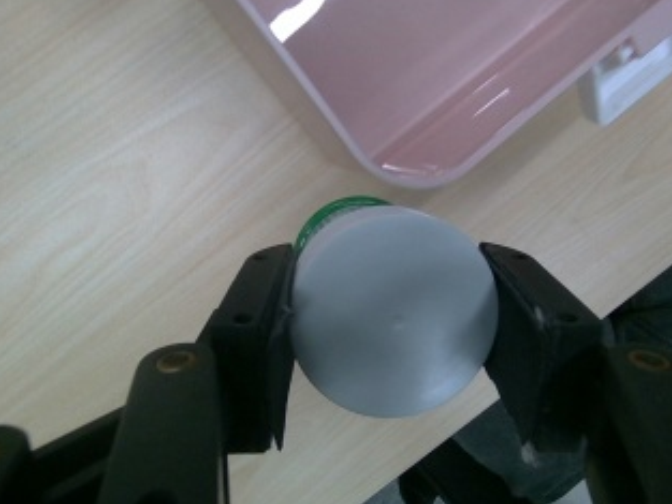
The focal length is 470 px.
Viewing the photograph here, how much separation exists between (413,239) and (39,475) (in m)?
0.068

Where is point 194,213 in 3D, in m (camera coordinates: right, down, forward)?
(-0.079, -0.022, 0.261)

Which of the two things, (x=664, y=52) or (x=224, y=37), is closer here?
(x=664, y=52)

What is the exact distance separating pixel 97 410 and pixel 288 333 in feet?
0.787

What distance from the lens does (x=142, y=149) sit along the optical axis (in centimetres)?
25.0

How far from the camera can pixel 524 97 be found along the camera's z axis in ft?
0.537

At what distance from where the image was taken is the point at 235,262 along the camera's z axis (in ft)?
0.883

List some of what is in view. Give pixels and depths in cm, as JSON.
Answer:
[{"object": "green bottle", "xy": [391, 309], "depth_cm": 8.6}]

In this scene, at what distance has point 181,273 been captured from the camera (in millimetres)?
266

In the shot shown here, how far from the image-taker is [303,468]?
0.300 meters

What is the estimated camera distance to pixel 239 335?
73mm

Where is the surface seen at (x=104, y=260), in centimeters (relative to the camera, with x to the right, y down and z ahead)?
(-12.9, 0.5, 25.9)

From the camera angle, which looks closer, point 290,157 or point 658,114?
point 290,157

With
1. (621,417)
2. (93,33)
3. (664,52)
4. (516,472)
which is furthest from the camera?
(516,472)

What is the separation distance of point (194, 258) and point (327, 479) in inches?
6.63

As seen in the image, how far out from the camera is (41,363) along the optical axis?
26.4cm

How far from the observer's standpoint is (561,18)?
0.259 m
